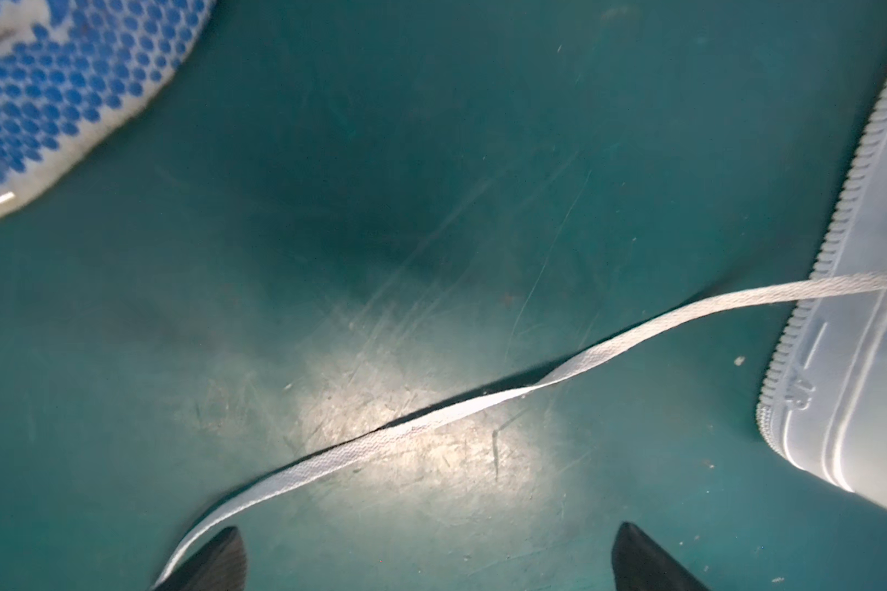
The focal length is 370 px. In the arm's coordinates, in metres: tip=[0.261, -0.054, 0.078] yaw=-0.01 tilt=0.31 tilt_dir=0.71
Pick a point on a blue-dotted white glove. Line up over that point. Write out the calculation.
Blue-dotted white glove: pixel (23, 81)
Spot straight below the gripper: (388, 404)
Gap right in the image ≈ -0.098 m
Gap up in the image ≈ 0.108 m
Image right, in the arm's axes = (cos(yaw), sin(yaw)) = (cos(-0.01), sin(-0.01)) = (1.000, -0.010)
Image up, in the arm's axes = (-sin(yaw), cos(yaw)) = (0.010, 1.000)
Move = gap right × image right + gap up × image up = -0.098 × (1.000, -0.010) + 0.108 × (0.010, 1.000) = (-0.097, 0.109) m
Goal = tip + move = (0.261, -0.054) + (-0.097, 0.109) = (0.164, 0.055) m
Length of the move = √((-0.097)² + 0.109²) = 0.146 m
Lined up before moving (within 0.02 m)? 0.146 ≥ 0.02, so no
